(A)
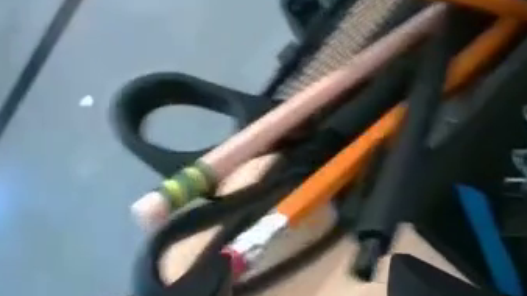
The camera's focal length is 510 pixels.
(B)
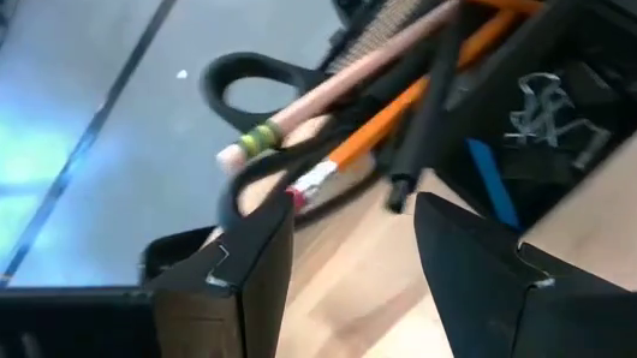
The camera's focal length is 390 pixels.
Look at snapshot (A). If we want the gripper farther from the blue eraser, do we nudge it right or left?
left
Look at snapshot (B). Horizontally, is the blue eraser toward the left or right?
right
